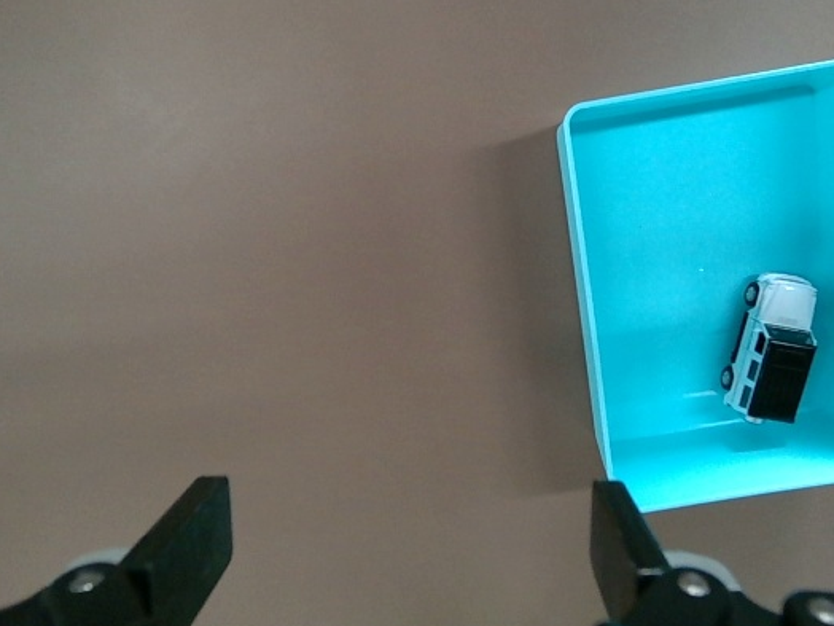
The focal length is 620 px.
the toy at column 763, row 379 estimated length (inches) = 5.1
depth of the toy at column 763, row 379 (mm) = 517
